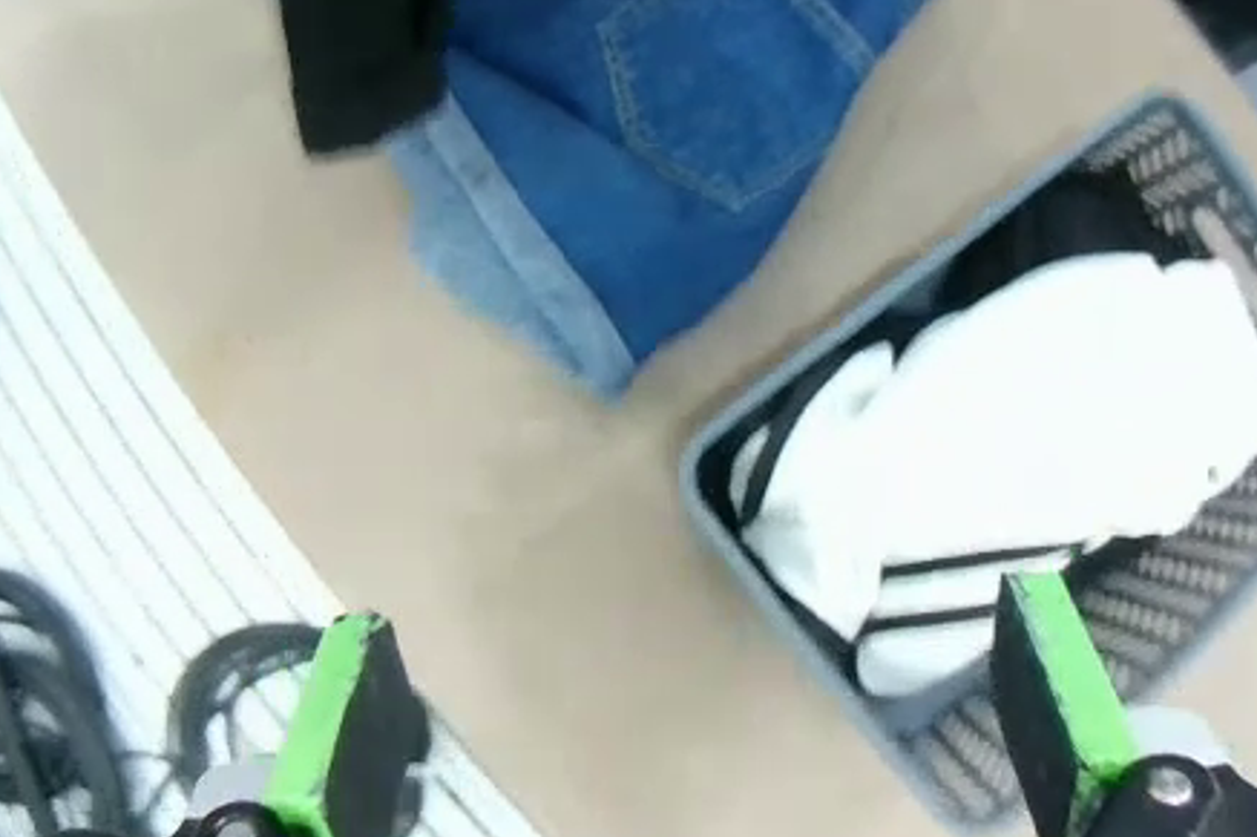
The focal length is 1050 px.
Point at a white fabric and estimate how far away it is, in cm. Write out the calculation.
Position in the image: (1103, 398)
Opposite edges: (948, 316), (1050, 544)
Apparent size = √((1050 - 948)² + (544 - 316)²) = 250 px
Physical size ≈ 10.6 cm
Depth = focal length · physical size / apparent size = 1050 · 10.6 / 250 = 44.5 cm
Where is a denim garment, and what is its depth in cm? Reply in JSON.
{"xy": [663, 67], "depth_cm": 51.4}
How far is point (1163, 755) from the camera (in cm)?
9.5
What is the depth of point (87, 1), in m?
0.51
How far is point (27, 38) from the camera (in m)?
0.50
